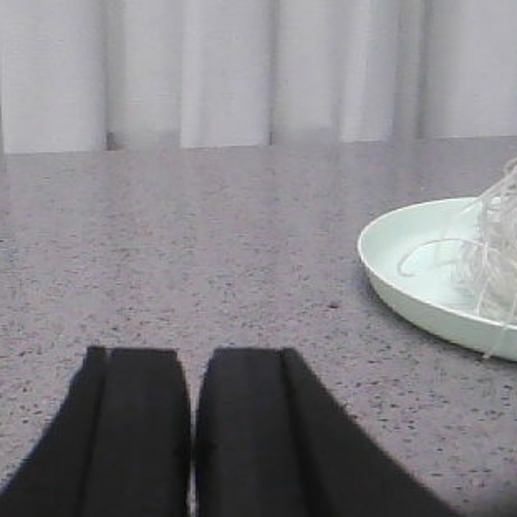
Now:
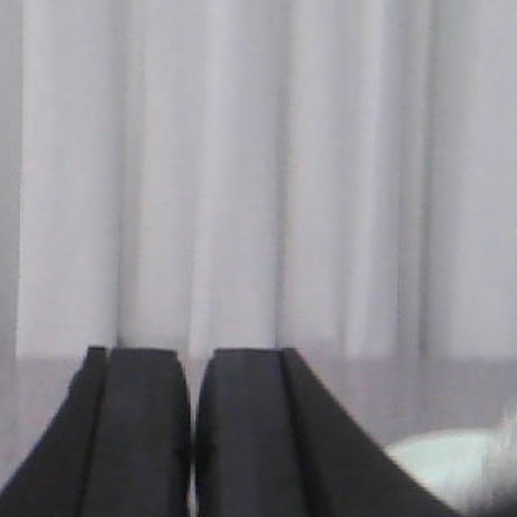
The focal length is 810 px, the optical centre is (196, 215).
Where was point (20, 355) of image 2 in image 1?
[8, 151]
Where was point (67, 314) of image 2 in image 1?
[53, 107]
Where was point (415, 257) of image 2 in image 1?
[414, 36]
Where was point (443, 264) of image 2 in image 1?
[443, 41]
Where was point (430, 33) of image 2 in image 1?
out of view
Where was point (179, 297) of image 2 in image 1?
[169, 87]
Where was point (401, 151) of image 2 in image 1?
out of view
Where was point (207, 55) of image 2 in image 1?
out of view
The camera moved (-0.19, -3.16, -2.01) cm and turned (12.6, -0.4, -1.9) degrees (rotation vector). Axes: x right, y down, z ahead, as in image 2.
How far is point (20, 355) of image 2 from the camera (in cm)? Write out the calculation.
In image 1: (8, 151)
Lens distortion: small
With the camera's turn undone = (8, 151) rotated by (-12.6, 0.4, 1.9) degrees = (12, 324)
Disparity in y = 324 − 355 = -31 px
Pixels from centre = 324 − 215 = 109 px
Depth = (focal length × move down − pixels from centre × move ahead) ÷ disparity = (810 × (-3.16) − 109 × (-2.01)) ÷ (-31) = (-2559.6 − (-219.09)) ÷ (-31) = -2340.51 ÷ (-31) = 75.5 cm
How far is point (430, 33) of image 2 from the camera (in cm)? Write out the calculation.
In image 1: out of view, so can't triangulate
Estimated depth ≈ 75.3 cm
